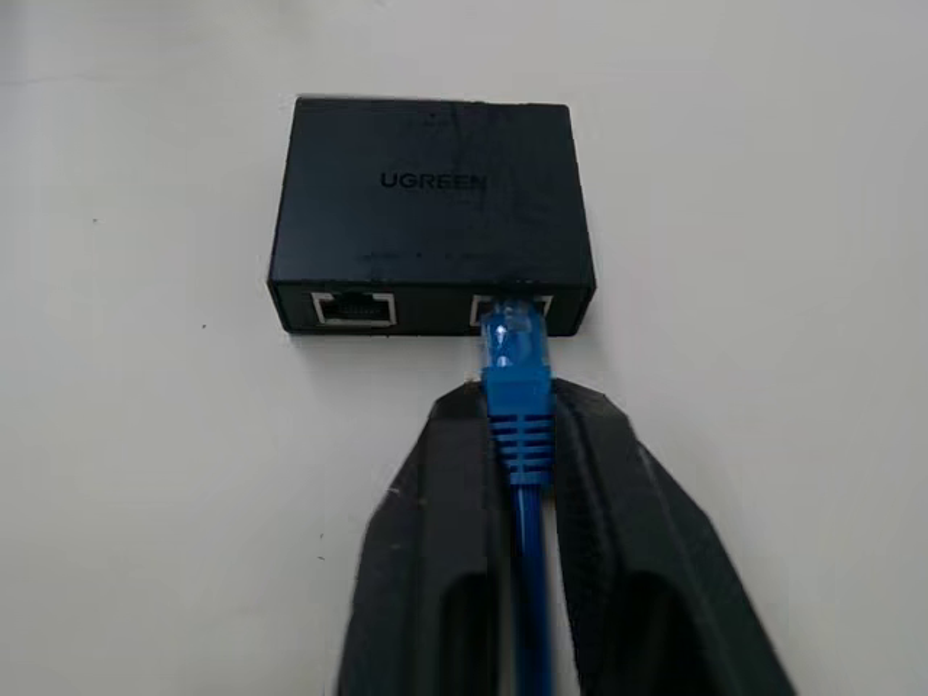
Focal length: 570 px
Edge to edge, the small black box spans 58 mm.
